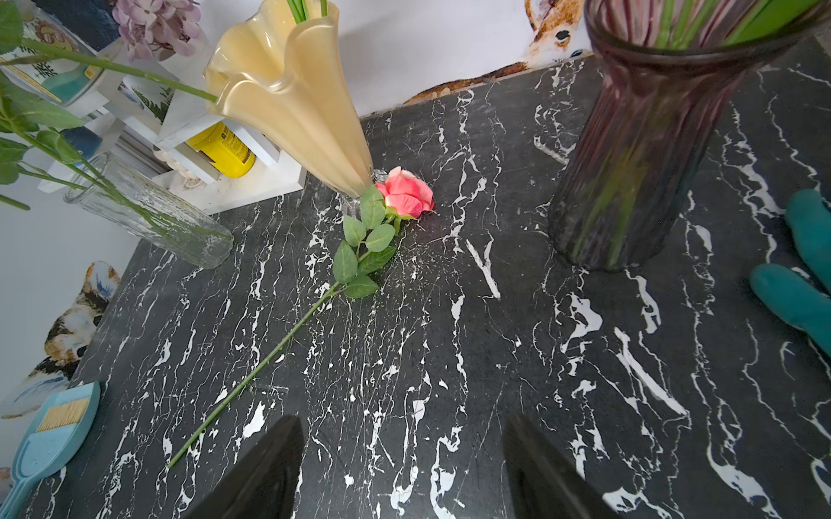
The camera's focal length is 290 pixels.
Q: Estimate the left/right move needed to align the gripper with the pink rose seen at x=408, y=195.
A: 0.1cm left.
Q: wrist cam: the cream-yellow vase seen at x=316, y=120 above or below the jaws' center line, how far
A: Should be 7.8cm up.
Q: Work out how far left or right the leaf seen at x=344, y=269 is from the claw.
A: From here, 8.6cm left.
Q: Would the gripper still be short of the leaf seen at x=344, y=269 after advancing 20cm in the direction it points? (Y/N)
A: Y
Q: What's the forward offset of the pink rose seen at x=408, y=195 from the fingertips along the tool axis?
A: 30.7cm ahead.
Q: Moving forward 10cm along where it's aimed, does the hand stay short of the cream-yellow vase seen at x=316, y=120? (Y/N)
A: Y
